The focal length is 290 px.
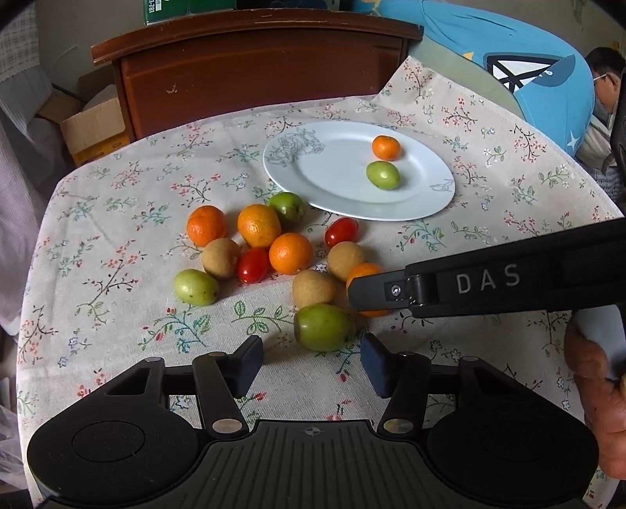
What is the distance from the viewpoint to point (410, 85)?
1.281 ft

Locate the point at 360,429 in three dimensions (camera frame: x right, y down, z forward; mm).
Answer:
(11, 37, 60)

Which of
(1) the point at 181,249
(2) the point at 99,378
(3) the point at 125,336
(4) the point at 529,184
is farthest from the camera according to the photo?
(4) the point at 529,184

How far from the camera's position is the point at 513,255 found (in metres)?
0.07

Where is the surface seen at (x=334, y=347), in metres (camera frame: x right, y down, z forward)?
(0.011, 0.043, 0.159)

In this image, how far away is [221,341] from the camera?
17.2cm

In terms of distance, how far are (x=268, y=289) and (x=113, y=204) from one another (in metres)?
0.21

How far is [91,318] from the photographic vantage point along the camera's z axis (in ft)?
0.56

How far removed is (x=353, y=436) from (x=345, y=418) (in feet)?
0.32

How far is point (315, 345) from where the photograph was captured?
0.16 m

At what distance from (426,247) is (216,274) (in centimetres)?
16.9

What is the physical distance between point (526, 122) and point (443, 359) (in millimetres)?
331

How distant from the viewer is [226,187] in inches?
10.52

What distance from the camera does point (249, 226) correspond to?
20.2 centimetres

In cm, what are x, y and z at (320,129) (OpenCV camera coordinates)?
(0.7, -18.0, 34.1)

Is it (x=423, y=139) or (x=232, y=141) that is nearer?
(x=232, y=141)

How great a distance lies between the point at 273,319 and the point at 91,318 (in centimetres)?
14.1

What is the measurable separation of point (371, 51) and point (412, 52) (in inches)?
3.62

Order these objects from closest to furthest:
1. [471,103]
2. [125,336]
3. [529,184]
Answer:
[125,336], [529,184], [471,103]

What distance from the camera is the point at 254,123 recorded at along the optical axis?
1.155 feet

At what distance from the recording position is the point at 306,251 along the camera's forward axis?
0.20m

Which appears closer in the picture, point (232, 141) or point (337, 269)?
point (337, 269)
